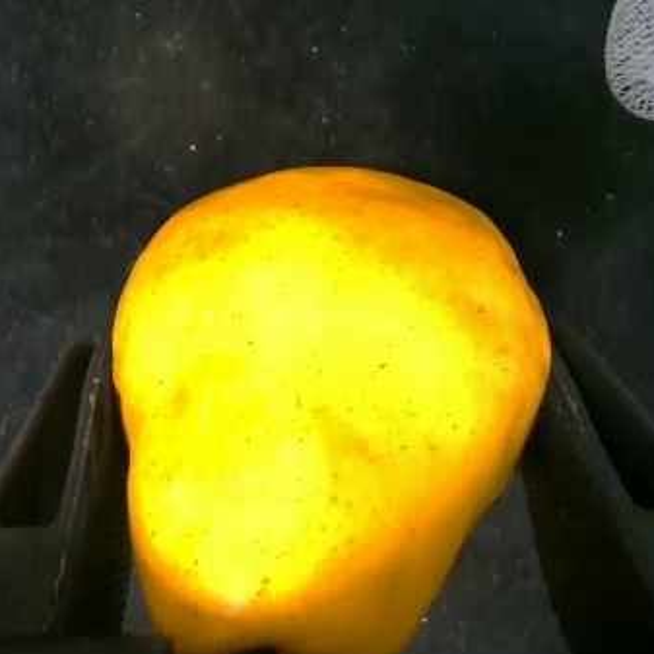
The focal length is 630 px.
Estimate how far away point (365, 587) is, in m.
0.07
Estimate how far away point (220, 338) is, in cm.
8.0
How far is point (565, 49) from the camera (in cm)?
11.9
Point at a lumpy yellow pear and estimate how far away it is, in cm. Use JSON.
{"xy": [325, 416], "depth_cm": 7.2}
